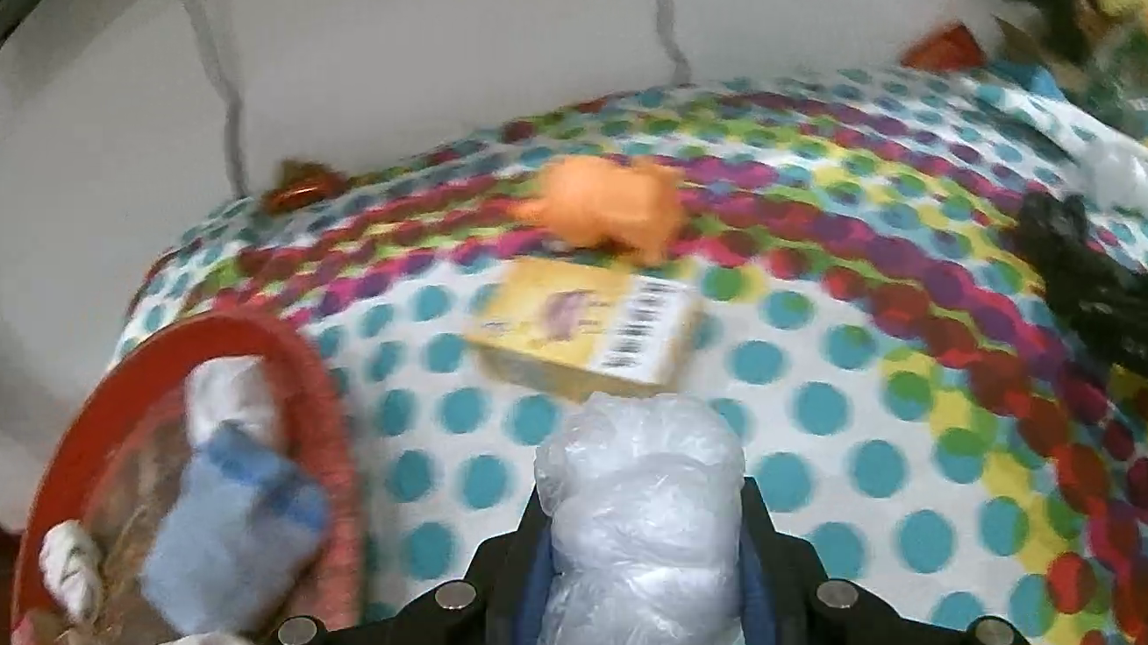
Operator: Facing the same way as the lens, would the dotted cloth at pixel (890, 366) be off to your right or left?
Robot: right
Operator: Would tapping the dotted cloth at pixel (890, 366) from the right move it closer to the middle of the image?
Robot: yes
